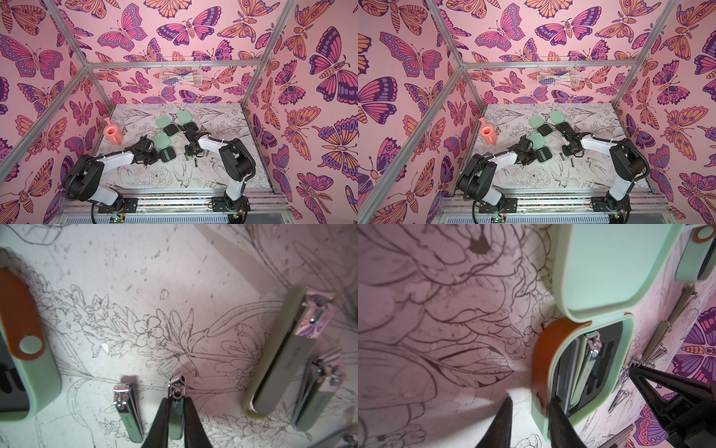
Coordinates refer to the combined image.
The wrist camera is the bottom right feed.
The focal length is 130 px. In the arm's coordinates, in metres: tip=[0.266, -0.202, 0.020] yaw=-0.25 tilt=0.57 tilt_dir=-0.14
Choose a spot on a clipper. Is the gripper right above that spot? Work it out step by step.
Clipper: at (586, 363)
Where the gripper would land: (524, 395)
Offset right in the image ≈ 0.047 m
Offset up in the image ≈ 0.022 m
Image right, in the arm's axes = (cos(yaw), sin(yaw)) = (cos(-0.25), sin(-0.25)) = (0.969, -0.247)
Image up, in the arm's axes = (-sin(yaw), cos(yaw)) = (0.247, 0.969)
Move = offset right × image right + offset up × image up = 0.047 × (0.969, -0.247) + 0.022 × (0.247, 0.969) = (0.051, 0.010) m
Goal = tip + move = (0.266, -0.202) + (0.051, 0.010) = (0.317, -0.192) m
Distance to move = √(0.051² + 0.010²) = 0.052 m
Lined up (within 0.02 m)? 0.052 ≥ 0.02, so no
